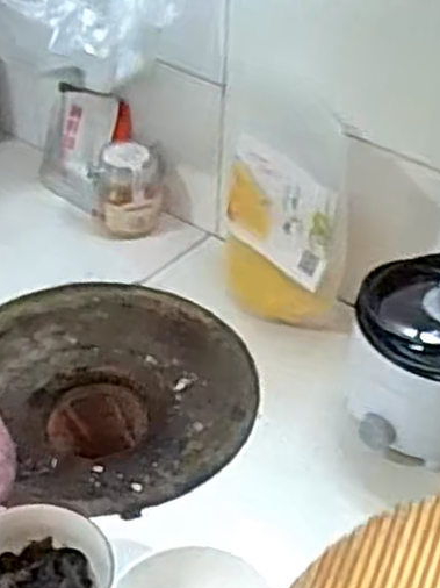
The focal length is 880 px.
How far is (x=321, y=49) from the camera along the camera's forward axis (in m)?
0.936

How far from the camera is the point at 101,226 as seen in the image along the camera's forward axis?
45.63 inches

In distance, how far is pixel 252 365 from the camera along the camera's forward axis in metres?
0.965

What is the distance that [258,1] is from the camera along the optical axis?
946 mm

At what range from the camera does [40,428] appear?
971mm

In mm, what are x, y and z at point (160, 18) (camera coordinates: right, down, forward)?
(-68, -305, 1012)

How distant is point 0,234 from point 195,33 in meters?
0.362

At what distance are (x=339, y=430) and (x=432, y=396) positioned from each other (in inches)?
3.73

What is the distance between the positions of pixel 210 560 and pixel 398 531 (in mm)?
152

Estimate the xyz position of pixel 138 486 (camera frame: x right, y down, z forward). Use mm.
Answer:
(-83, 196, 883)

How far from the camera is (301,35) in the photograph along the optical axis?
941 mm

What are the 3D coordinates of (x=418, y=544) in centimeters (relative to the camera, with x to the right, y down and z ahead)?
(13.9, 17.6, 62.0)

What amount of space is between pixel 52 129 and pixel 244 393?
19.10 inches

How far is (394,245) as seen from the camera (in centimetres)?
92.9

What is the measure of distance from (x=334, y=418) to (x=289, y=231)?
0.701ft

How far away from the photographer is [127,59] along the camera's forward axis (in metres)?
1.070

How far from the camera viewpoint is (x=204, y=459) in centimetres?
88.6
